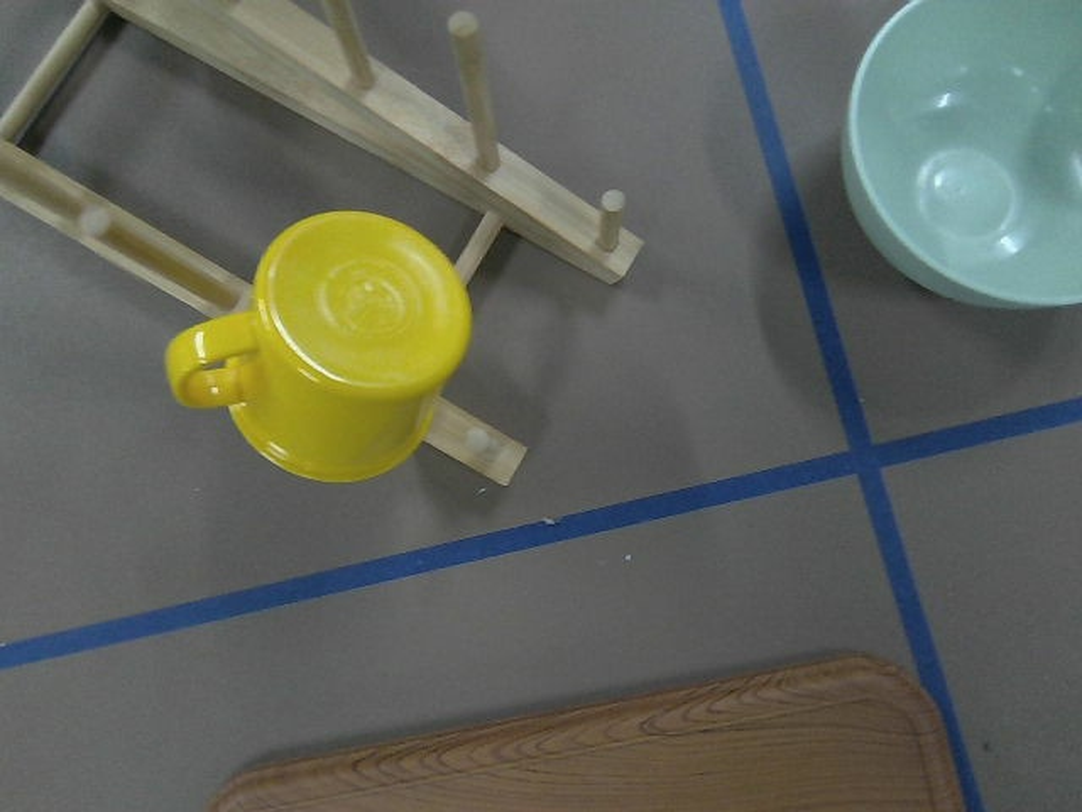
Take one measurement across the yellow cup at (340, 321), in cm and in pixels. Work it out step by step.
Real span ≈ 9.3 cm
Edge pixels: (258, 450), (402, 225)
Span in pixels = √((402 − 258)² + (450 − 225)²) = 267 px
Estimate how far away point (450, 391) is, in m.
0.339
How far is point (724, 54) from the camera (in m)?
0.356
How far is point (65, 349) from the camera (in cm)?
34.6
